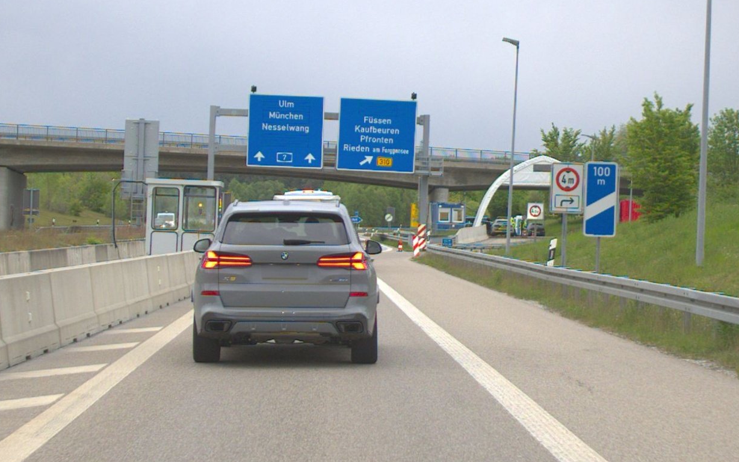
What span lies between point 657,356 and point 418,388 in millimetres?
6078

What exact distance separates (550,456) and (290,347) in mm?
7773

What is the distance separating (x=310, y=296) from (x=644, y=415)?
500 cm

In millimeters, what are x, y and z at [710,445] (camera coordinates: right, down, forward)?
(2397, 1500, 14518)

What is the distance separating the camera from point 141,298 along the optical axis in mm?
31321

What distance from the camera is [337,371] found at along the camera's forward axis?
2111cm

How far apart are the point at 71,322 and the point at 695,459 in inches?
476

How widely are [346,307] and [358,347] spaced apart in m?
0.96

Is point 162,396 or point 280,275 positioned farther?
point 280,275

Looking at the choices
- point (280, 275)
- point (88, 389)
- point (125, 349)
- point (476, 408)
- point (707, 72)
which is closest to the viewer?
point (476, 408)

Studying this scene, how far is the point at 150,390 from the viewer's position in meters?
18.6

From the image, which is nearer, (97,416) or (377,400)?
(97,416)

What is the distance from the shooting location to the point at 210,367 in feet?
69.9

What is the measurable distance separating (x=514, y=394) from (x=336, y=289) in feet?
9.54

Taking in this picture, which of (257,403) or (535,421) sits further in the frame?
(257,403)

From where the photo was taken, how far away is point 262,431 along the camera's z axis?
15197 millimetres

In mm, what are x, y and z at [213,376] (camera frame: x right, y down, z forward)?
(-1547, 1441, 20471)

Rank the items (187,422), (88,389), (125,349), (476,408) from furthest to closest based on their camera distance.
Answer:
1. (125,349)
2. (88,389)
3. (476,408)
4. (187,422)

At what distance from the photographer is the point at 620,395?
18.7 meters

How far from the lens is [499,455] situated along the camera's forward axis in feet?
44.9

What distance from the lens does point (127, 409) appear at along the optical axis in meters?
16.7

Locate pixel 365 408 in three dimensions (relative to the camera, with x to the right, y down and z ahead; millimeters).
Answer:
(-32, 1460, 17084)

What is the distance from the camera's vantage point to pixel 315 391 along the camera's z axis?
18682mm
